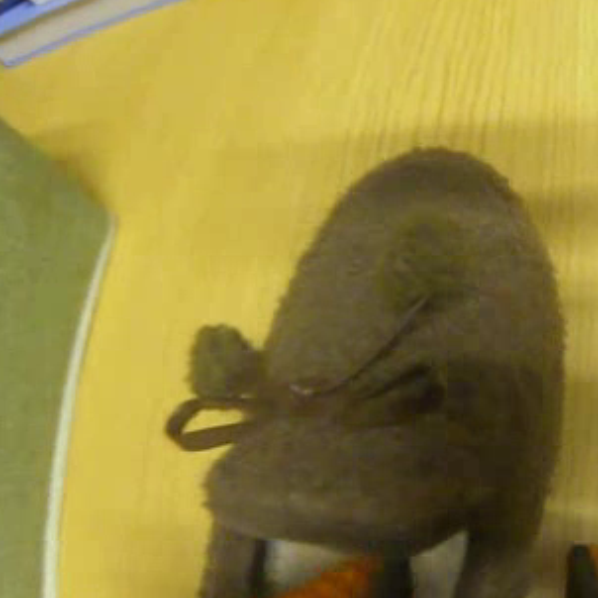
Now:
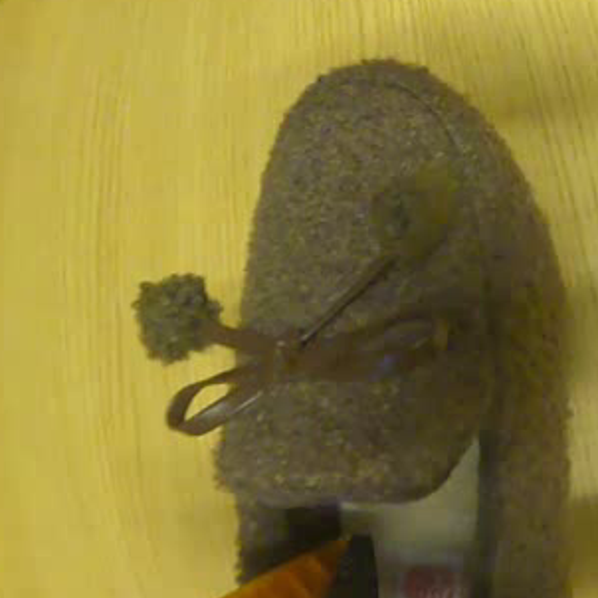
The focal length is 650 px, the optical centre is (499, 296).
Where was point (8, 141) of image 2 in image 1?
[281, 102]
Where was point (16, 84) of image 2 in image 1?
[300, 42]
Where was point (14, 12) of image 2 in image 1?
out of view
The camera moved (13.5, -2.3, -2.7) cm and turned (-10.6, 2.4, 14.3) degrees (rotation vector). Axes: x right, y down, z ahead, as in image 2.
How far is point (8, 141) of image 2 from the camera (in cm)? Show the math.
Match in image 1: (281, 102)
Lens distortion: too large to triangulate
Estimated depth ≈ 27.8 cm
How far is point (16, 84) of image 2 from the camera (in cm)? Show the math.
Match in image 1: (300, 42)
Lens distortion: too large to triangulate
Estimated depth ≈ 28.7 cm
